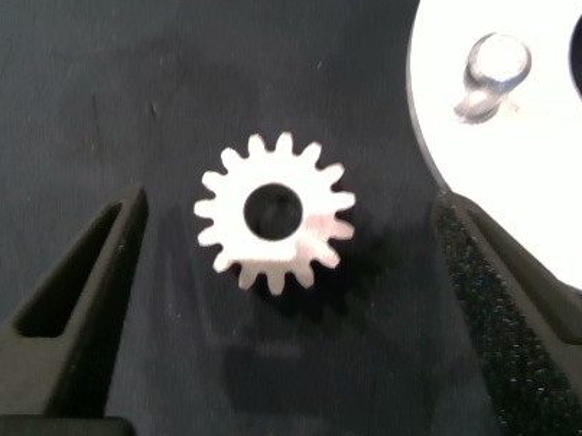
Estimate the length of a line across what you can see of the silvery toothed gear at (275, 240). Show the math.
Real size ≈ 3.8 cm
Endpoints: (275, 149), (275, 293)
Apparent size = 293 - 149 = 144 px
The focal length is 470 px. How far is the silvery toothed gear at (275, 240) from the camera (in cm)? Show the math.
Depth = focal length · real size / apparent size = 470 · 3.8 / 144 = 12.4 cm
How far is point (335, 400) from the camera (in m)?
0.14
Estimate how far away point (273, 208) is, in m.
0.14
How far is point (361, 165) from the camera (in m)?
0.14
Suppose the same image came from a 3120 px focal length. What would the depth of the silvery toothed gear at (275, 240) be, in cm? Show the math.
Depth = focal length · real size / apparent size = 3120 · 3.8 / 144 = 82.3 cm
